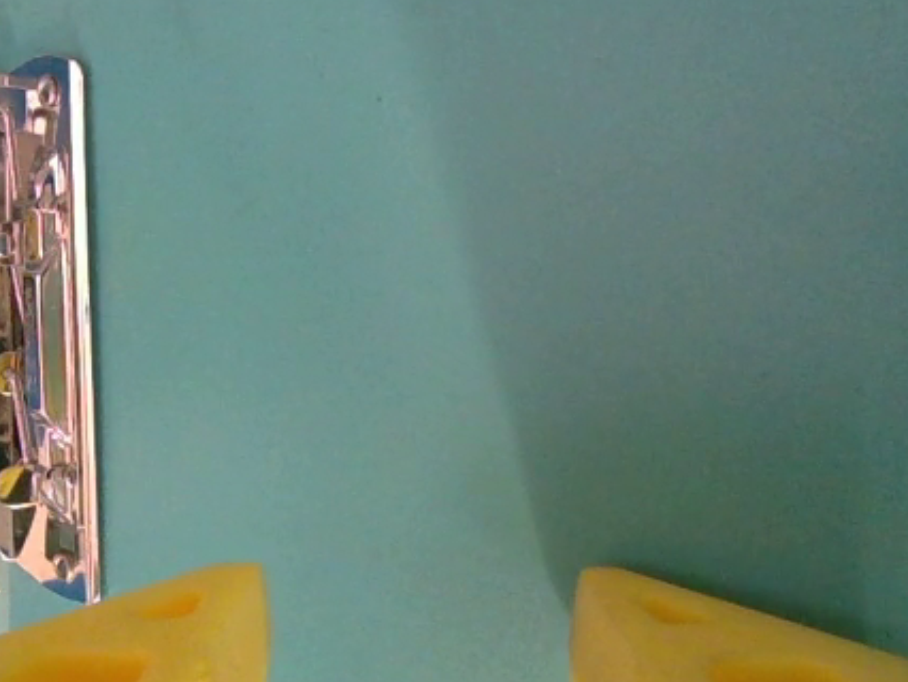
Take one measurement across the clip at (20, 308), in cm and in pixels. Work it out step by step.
Real size: about 9.4 cm
Edges: (12, 74), (30, 574)
Apparent size = sqrt((30 - 12)^2 + (574 - 74)^2) = 500 px
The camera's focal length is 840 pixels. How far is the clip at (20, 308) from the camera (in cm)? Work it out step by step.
Depth = focal length * real size / apparent size = 840 * 9.4 / 500 = 15.8 cm
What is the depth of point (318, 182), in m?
0.111
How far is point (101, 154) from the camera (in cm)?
14.1
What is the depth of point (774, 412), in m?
0.078
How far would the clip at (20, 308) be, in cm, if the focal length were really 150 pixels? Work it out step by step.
Depth = focal length * real size / apparent size = 150 * 9.4 / 500 = 2.8 cm
